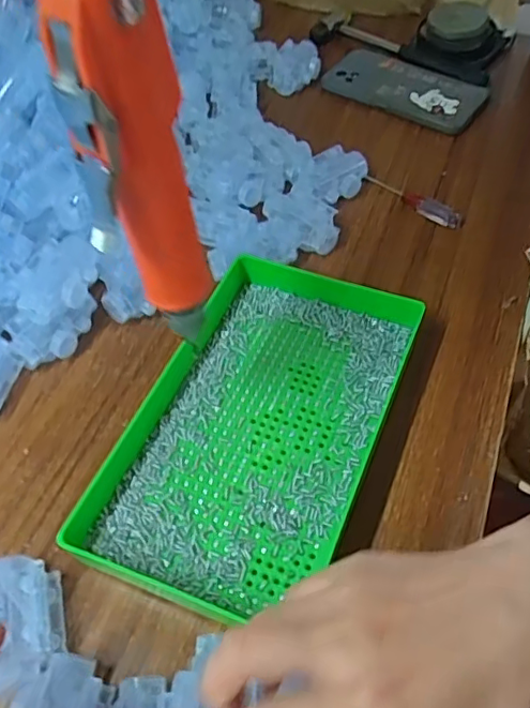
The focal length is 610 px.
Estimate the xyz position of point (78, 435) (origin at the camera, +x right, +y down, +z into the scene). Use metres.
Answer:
(-0.128, 0.057, 0.429)

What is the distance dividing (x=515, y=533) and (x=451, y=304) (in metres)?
0.26

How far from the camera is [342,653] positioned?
21.8 centimetres

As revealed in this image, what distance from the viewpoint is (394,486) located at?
388 millimetres

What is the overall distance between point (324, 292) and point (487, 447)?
16.0 centimetres

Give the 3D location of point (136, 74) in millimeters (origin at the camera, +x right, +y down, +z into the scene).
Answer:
(-48, -106, 239)

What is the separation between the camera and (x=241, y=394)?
42.2cm

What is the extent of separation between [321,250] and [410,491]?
215 millimetres

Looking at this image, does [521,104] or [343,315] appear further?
[521,104]

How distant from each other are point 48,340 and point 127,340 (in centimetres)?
5.6

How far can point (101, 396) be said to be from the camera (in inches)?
17.62

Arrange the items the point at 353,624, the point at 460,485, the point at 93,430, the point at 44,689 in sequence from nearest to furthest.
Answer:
the point at 353,624 < the point at 44,689 < the point at 460,485 < the point at 93,430

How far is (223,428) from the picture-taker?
0.41 meters

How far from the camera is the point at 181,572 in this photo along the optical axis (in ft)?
1.16

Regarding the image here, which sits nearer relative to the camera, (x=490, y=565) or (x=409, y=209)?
(x=490, y=565)

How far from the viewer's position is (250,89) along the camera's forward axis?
24.93 inches

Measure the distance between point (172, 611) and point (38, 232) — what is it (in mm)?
317

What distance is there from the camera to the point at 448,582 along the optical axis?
233mm

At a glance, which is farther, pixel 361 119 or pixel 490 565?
pixel 361 119

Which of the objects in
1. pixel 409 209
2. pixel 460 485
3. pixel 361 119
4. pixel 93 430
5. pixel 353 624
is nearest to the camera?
pixel 353 624

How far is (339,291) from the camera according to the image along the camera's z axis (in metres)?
0.45

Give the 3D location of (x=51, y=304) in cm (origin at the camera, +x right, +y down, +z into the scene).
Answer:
(-15.0, -3.4, 44.4)

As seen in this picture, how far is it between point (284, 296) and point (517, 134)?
0.33 meters
